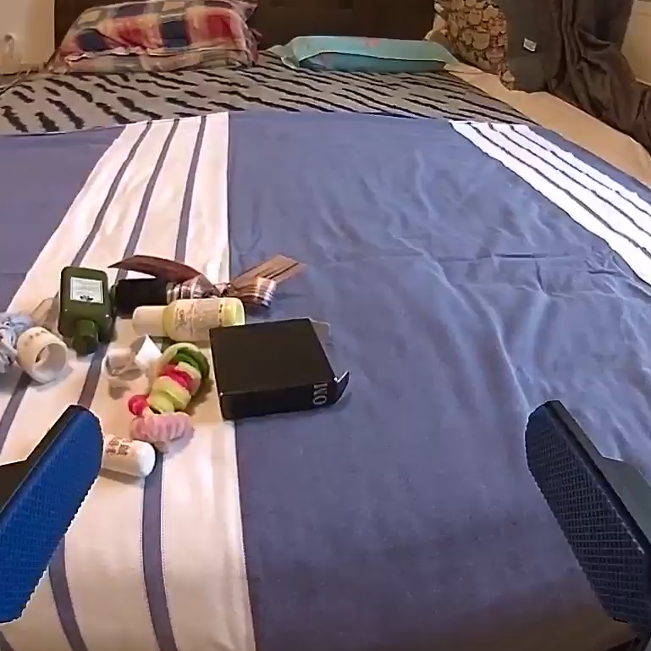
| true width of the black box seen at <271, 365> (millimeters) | 70 |
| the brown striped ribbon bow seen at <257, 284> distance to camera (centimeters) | 41.0 |
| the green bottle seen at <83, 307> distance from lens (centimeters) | 36.4 |
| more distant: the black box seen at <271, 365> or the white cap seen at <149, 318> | white cap |
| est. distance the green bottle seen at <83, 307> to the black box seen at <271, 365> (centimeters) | 15.6 |
